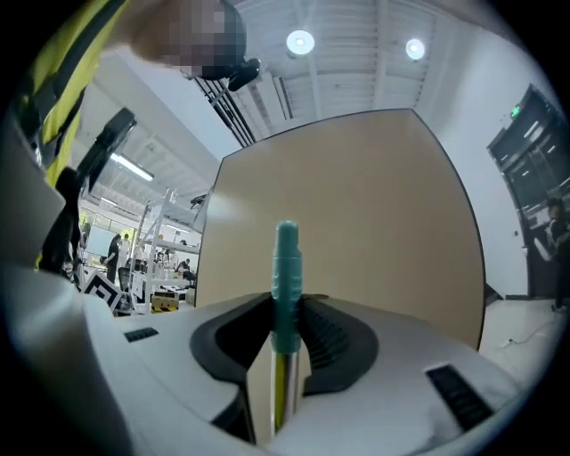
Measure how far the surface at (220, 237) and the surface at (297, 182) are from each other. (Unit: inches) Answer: approx. 13.2 inches
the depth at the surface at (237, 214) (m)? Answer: approx. 0.463 metres
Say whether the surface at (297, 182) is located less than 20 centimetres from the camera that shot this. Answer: no
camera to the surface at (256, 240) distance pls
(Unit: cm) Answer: approx. 39.7 centimetres
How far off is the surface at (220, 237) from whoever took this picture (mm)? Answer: approx. 468 millimetres
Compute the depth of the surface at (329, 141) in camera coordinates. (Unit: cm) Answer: approx. 40.0 centimetres
